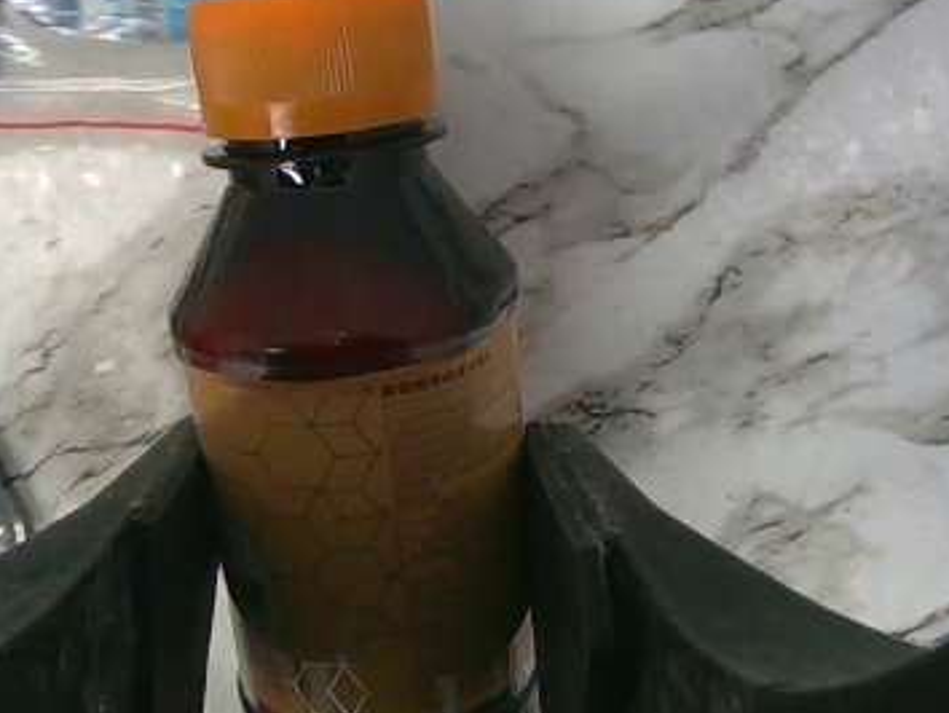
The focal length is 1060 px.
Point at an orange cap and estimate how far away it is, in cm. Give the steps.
Pixel: (298, 62)
Endpoints: (196, 74), (430, 45)
Size in pixels = √((430 − 196)² + (74 − 45)²) = 236 px
Physical size ≈ 2.6 cm
Depth = focal length × physical size ÷ size in pixels = 1060 × 2.6 ÷ 236 = 11.7 cm
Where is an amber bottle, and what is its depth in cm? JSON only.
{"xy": [341, 320], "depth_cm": 11.3}
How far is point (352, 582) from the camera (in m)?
0.122
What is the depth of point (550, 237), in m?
0.163
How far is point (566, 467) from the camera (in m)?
0.122
